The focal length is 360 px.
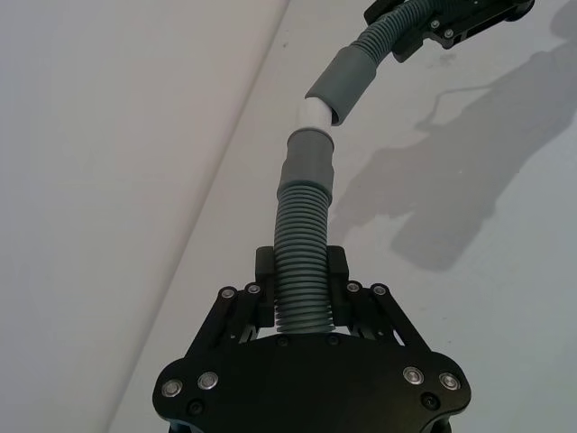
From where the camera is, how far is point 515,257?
25.5cm

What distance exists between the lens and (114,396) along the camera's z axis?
33.6cm

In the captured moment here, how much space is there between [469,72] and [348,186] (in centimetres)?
17.9

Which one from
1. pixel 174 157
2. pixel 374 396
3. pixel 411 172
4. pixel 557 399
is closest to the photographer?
pixel 374 396

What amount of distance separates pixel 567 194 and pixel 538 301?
0.089m

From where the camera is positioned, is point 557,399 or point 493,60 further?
point 493,60

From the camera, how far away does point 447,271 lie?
26.9 cm

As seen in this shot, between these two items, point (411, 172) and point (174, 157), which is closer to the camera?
point (411, 172)

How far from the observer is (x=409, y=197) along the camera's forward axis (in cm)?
31.7

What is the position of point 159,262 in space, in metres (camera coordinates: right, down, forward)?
(-0.146, 0.051, 0.403)

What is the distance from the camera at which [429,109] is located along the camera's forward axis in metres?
0.364

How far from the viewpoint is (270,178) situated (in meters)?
0.402

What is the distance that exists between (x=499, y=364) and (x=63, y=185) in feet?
1.214

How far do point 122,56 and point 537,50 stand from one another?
423 mm

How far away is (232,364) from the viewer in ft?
0.321

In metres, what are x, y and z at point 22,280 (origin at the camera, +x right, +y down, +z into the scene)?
(-0.218, 0.051, 0.289)

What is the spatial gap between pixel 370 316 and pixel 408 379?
0.036m

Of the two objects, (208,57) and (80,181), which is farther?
(208,57)

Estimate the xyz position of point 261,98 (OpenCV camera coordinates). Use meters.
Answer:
(-0.036, -0.168, 0.498)

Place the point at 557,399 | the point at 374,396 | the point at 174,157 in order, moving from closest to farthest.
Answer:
1. the point at 374,396
2. the point at 557,399
3. the point at 174,157

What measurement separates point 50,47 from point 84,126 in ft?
0.229

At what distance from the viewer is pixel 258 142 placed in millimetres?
446

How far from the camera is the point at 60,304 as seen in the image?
0.314 metres
